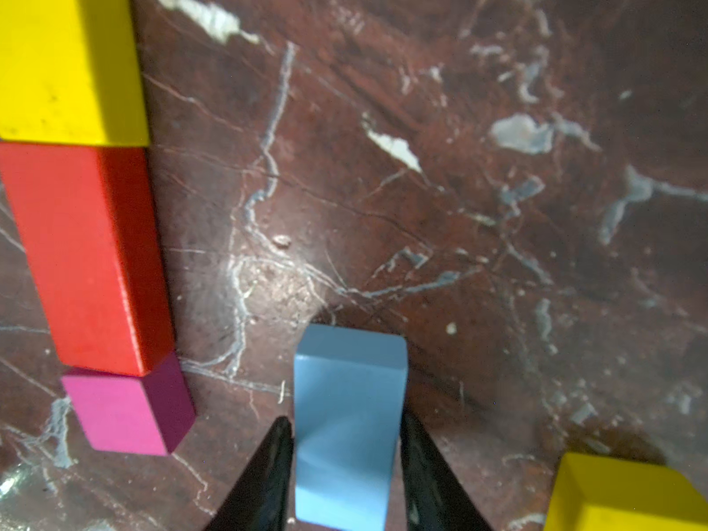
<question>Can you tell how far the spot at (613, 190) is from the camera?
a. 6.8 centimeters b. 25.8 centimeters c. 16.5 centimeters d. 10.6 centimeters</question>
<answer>a. 6.8 centimeters</answer>
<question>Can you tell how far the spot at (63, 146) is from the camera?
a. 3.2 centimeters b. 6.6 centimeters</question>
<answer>b. 6.6 centimeters</answer>
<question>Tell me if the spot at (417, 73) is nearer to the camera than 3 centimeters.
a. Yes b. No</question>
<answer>b. No</answer>
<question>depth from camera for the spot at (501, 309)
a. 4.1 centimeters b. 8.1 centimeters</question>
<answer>b. 8.1 centimeters</answer>
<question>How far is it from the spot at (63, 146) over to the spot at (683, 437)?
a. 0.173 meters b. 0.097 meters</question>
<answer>a. 0.173 meters</answer>
